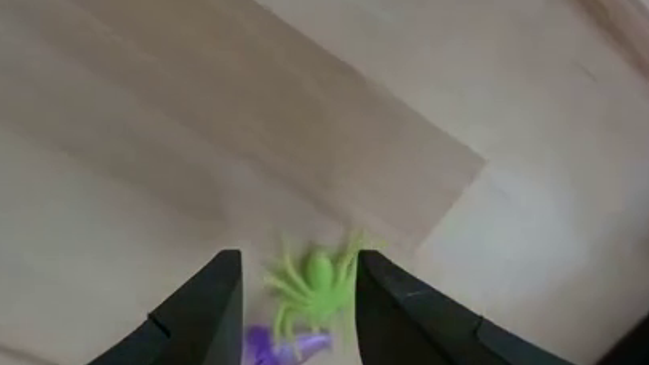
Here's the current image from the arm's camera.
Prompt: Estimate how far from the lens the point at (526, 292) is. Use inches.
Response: 5.7

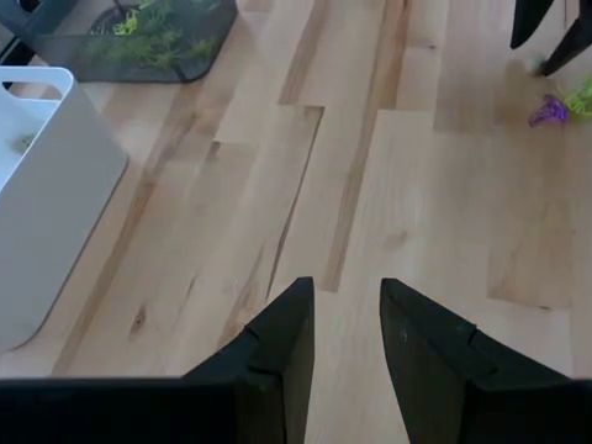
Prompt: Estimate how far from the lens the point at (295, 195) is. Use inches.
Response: 11.6

